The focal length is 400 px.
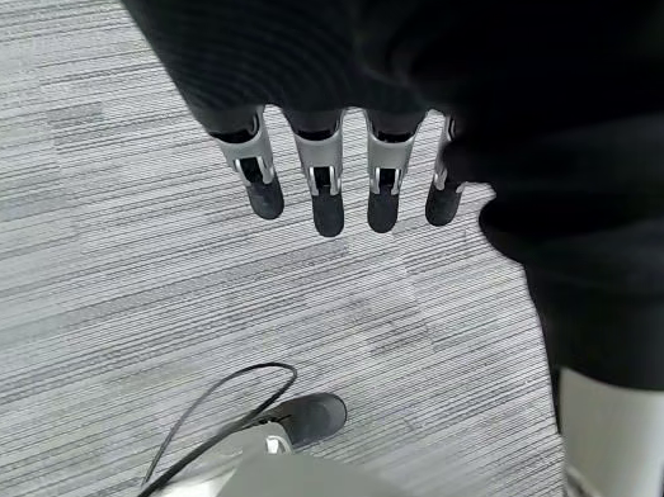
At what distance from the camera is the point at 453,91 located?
2.43 inches

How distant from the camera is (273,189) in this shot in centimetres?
17.4

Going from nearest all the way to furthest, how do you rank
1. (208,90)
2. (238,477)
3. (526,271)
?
(526,271), (208,90), (238,477)

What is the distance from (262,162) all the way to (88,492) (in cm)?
59.3

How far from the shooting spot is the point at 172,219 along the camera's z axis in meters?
0.63

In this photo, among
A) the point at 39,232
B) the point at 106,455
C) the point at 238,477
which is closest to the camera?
the point at 238,477

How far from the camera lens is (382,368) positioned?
0.60 metres

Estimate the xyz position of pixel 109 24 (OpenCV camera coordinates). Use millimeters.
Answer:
(-371, -374, 717)

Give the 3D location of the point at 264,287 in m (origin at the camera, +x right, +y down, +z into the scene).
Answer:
(-0.103, 0.061, 0.615)

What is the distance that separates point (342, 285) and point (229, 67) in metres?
0.56

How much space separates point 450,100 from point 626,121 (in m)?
0.02

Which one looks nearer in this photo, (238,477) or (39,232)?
(238,477)

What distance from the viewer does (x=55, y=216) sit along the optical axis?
621 mm

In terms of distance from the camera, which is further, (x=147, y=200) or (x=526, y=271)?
(x=147, y=200)

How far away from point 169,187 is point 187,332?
232 millimetres

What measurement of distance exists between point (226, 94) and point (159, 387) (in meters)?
0.57

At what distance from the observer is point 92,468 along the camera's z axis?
0.53 meters

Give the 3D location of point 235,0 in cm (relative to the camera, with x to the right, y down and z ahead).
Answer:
(-1.5, -3.9, 6.7)

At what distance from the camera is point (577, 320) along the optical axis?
66 millimetres

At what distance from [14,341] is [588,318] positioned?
709 mm

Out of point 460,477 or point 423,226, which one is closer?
point 460,477

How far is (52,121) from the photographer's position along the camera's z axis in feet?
2.17

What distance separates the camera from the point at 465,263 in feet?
2.17
